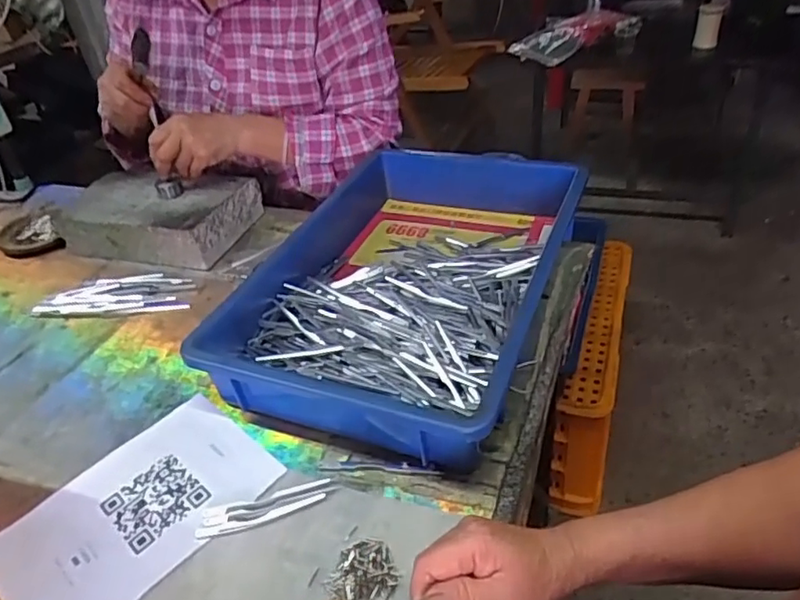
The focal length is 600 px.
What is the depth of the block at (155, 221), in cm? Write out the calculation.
Endpoints: (57, 214), (254, 223)
Actual size ≈ 28.1 cm
Apparent size = √((254 - 57)² + (223 - 214)²) = 197 px
Depth = focal length × actual size / apparent size = 600 × 28.1 / 197 = 85.6 cm
